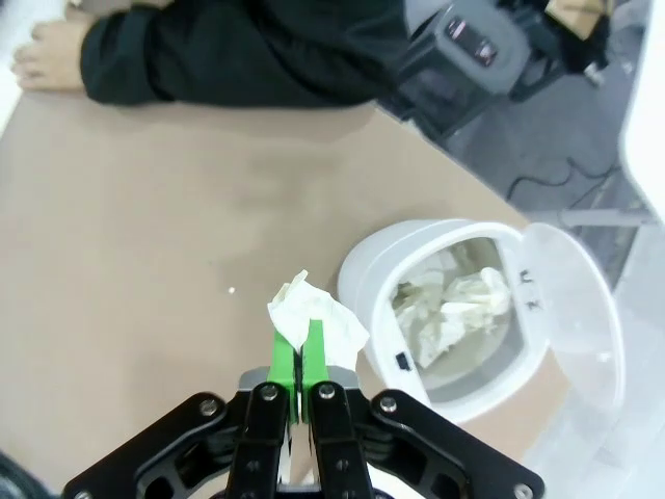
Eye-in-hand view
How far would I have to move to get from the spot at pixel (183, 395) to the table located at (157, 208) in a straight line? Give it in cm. 18.5
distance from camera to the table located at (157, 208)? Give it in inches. 12.6
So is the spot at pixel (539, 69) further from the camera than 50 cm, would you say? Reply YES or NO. YES
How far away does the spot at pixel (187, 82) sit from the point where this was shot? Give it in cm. 27.5
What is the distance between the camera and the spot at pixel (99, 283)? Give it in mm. 318
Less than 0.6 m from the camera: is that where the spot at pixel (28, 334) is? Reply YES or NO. YES
